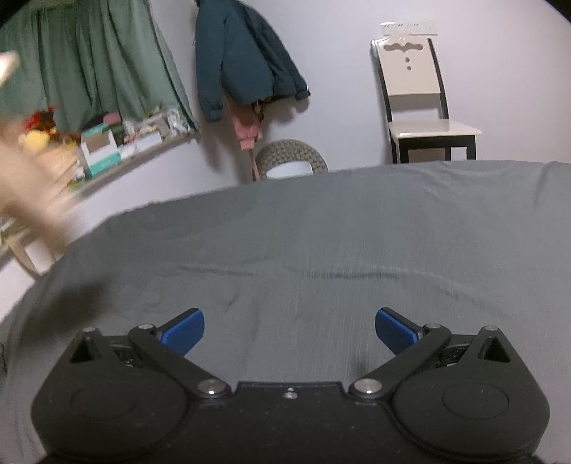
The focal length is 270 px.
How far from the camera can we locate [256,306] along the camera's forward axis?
25.6 centimetres

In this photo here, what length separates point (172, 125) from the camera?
1087mm

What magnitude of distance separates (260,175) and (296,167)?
0.359 m

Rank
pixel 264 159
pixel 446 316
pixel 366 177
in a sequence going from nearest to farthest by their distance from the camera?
pixel 446 316 → pixel 366 177 → pixel 264 159

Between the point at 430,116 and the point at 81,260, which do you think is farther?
the point at 430,116

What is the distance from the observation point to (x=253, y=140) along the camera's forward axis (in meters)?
1.299

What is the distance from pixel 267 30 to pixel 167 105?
646 millimetres

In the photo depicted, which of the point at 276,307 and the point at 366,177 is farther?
the point at 366,177

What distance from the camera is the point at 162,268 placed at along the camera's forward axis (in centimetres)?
36.4

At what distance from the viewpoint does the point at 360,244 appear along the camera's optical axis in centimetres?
29.7

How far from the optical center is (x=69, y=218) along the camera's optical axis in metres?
0.630

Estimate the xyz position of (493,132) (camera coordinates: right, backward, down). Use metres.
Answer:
(1.237, -1.143, -0.699)

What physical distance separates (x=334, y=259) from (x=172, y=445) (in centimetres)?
26.2

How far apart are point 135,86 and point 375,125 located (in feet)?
4.513

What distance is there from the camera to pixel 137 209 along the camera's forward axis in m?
0.669

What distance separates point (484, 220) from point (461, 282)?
129mm

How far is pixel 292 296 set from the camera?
25.5 cm

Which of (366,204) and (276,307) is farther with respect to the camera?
(366,204)

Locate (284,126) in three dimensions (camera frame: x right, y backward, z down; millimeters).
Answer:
(-34, -1506, -735)

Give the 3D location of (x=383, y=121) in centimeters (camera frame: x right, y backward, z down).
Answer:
(53.8, -134.7, -73.0)

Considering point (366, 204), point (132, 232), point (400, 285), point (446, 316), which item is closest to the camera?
point (446, 316)

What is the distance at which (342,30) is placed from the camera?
1.085m

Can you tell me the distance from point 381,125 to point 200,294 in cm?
146.2
